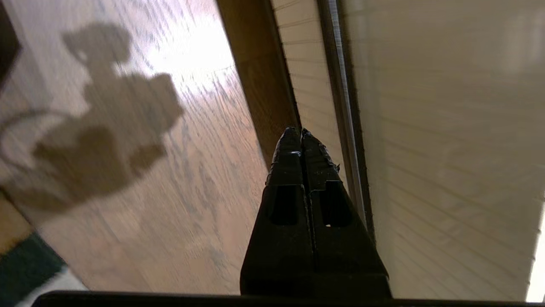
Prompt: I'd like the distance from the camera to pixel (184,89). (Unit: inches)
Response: 18.2

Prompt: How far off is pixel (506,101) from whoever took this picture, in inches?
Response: 5.3

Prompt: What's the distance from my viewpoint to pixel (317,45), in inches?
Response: 11.0

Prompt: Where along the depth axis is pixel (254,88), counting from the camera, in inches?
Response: 19.8

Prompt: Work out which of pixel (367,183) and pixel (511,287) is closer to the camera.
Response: pixel (511,287)

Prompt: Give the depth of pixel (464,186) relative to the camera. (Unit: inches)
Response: 6.9

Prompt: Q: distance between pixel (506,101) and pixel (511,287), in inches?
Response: 4.7

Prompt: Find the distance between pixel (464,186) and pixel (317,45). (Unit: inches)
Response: 7.3

